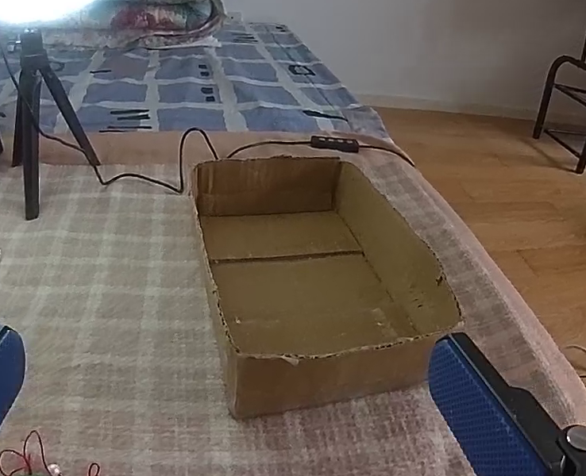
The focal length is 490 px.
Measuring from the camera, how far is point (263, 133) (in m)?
0.706

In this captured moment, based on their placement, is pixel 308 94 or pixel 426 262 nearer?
pixel 426 262

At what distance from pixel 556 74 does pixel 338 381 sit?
6.259 feet

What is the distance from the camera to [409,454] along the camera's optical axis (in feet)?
0.983

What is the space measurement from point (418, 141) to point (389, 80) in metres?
0.351

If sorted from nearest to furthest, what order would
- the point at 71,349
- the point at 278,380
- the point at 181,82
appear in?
the point at 278,380 < the point at 71,349 < the point at 181,82

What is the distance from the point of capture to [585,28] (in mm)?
1840

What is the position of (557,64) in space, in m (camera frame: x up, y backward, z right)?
(0.650, -1.670, 1.084)

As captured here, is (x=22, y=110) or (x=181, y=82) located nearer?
(x=22, y=110)

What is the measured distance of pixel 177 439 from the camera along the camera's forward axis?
0.290 m

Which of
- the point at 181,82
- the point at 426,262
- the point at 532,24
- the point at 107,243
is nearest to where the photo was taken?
the point at 426,262

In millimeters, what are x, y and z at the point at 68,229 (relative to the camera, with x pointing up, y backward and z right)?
(5, -453, -223)

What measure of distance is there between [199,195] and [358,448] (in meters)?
0.294

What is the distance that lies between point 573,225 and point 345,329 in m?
1.208

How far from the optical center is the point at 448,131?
69.64 inches

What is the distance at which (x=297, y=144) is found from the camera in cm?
68.5

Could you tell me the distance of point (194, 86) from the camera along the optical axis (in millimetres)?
919

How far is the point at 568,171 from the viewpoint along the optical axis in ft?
5.274

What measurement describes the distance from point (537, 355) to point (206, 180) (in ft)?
1.160

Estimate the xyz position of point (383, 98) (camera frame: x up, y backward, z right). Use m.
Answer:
(0.551, -1.898, 0.376)

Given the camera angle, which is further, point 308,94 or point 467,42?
point 467,42

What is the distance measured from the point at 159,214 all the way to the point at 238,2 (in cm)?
134.2

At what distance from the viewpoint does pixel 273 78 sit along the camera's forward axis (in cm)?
103.9
